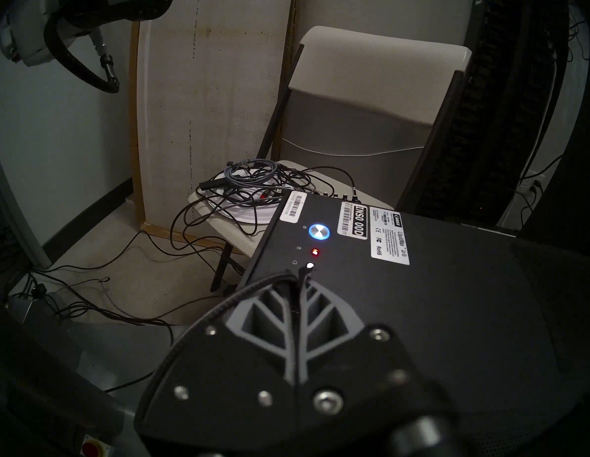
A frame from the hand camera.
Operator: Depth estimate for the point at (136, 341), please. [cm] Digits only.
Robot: 67.8
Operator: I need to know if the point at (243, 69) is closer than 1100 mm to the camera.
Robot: Yes.
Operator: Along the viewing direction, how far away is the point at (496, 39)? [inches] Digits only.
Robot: 21.0
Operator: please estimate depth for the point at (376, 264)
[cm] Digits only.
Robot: 17.9
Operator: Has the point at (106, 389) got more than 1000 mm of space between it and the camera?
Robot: No.
